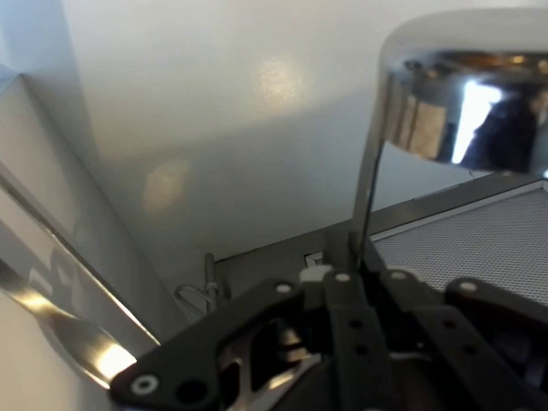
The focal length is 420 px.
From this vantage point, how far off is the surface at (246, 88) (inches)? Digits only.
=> 14.2
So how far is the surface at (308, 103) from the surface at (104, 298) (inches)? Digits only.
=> 9.5
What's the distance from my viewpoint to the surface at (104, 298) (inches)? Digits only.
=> 13.4
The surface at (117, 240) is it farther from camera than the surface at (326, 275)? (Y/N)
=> Y
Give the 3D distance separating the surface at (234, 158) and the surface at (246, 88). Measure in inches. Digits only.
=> 2.8
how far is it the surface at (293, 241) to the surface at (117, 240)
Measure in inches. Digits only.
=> 7.2
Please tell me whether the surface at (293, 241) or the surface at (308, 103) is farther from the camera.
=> surface at (293, 241)
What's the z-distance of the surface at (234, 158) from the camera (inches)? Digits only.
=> 15.7
